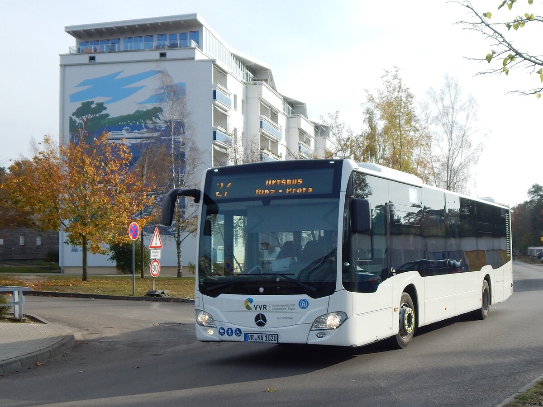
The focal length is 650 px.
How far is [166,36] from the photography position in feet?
185

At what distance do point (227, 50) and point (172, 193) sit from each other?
54620 mm

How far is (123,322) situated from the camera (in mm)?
16078

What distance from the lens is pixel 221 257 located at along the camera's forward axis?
9602 millimetres

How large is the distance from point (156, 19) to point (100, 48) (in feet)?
18.4

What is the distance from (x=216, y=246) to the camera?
965cm

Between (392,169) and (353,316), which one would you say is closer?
(353,316)

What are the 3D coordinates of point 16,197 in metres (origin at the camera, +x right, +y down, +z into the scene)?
(-12.32, -0.29, 31.23)

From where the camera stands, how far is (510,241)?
61.6 feet

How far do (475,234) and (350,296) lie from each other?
7.31 m

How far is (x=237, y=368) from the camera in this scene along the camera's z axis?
9375 millimetres

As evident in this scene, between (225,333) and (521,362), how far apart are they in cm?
432

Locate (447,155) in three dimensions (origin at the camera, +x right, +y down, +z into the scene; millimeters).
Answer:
(13403, -3640, 49375)

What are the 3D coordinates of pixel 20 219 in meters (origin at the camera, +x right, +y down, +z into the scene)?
(-22.50, 1.40, 58.06)

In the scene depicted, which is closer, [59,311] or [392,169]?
[392,169]

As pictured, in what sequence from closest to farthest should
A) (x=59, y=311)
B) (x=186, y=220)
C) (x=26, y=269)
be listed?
(x=59, y=311), (x=186, y=220), (x=26, y=269)

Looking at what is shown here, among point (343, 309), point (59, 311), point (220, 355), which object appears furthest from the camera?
point (59, 311)

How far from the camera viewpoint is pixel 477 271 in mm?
15297

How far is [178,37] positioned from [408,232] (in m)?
48.3

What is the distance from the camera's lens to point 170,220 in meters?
9.54

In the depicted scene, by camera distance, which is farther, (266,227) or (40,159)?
(40,159)

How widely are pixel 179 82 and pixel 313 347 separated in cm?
4350

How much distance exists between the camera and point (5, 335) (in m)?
12.5
